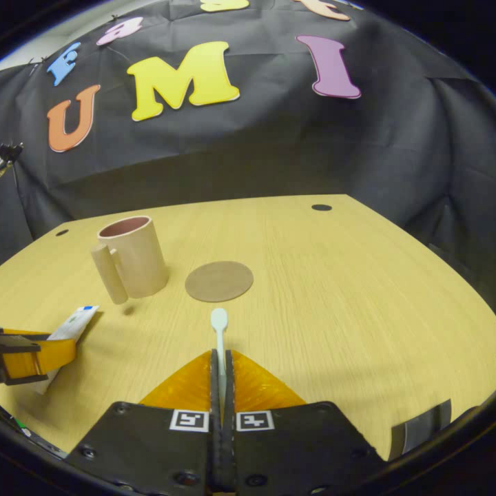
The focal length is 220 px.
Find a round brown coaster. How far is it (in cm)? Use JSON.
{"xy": [221, 280], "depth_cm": 28.6}
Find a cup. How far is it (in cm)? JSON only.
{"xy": [129, 262], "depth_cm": 24.0}
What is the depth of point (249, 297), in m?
0.25
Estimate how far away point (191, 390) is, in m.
0.09
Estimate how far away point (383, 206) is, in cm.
56.0
